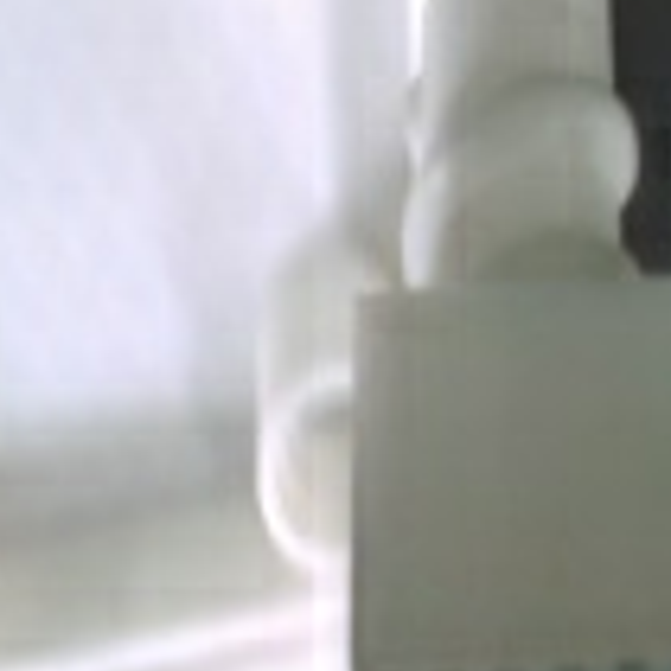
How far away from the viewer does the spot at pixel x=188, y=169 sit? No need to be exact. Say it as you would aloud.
two hundred ten millimetres

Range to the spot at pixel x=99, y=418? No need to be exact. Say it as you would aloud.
two hundred twenty-seven millimetres

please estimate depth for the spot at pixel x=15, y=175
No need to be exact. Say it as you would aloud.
two hundred nine millimetres

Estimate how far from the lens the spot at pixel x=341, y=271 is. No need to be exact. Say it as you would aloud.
two hundred nineteen millimetres

